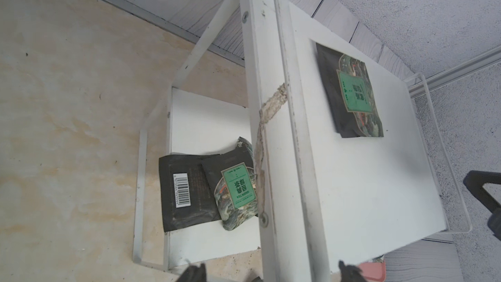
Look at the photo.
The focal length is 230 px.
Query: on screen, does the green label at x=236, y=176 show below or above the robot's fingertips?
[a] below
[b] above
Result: b
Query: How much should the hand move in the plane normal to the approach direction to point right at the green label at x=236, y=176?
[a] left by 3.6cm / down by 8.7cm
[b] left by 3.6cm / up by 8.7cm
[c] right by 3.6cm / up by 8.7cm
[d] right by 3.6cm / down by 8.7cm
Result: a
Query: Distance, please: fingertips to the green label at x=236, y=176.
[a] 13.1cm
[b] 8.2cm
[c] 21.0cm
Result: c
